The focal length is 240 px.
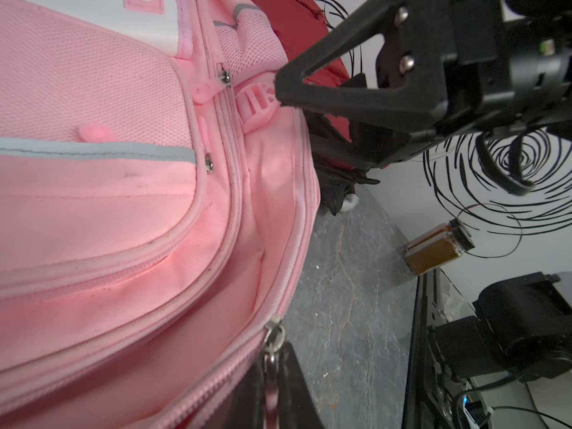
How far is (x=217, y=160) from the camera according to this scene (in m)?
0.16

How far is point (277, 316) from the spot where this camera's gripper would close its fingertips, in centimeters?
1.3

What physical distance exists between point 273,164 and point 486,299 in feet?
1.06

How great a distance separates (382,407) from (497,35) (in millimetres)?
275

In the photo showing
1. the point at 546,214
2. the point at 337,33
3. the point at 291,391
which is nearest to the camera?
the point at 291,391

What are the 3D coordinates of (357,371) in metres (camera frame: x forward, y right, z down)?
(0.238, 0.069, 0.144)

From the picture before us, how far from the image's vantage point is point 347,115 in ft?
0.42

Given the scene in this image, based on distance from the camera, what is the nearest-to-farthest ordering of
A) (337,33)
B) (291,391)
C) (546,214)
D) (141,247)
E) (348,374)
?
(291,391) → (141,247) → (337,33) → (348,374) → (546,214)

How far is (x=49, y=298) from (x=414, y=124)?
0.525 ft

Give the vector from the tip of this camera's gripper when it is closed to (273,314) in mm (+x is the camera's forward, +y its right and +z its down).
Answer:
(1, 1, -13)

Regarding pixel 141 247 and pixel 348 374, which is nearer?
pixel 141 247

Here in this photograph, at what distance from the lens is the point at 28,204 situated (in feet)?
0.27

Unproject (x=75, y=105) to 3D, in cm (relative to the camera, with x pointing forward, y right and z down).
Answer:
(10.5, -9.8, -4.7)

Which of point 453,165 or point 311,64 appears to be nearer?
point 311,64

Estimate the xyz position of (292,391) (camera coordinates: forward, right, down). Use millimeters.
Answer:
(67, 2, 47)

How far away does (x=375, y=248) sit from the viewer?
1.372 ft

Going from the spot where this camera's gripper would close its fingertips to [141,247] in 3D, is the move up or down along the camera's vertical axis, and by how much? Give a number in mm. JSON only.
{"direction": "up", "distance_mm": 38}

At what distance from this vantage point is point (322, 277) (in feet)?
0.92

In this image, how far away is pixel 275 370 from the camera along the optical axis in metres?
0.08

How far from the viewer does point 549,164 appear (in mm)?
465

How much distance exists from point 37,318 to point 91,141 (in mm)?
69

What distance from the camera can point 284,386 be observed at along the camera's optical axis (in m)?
0.07

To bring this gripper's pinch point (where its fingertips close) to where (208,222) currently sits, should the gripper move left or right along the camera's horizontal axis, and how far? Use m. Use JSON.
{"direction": "left", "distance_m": 0.040}

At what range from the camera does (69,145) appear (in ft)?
0.31

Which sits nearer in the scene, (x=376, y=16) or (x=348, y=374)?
(x=376, y=16)

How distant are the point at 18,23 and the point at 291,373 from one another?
0.18 metres

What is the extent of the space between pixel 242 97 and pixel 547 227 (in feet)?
2.04
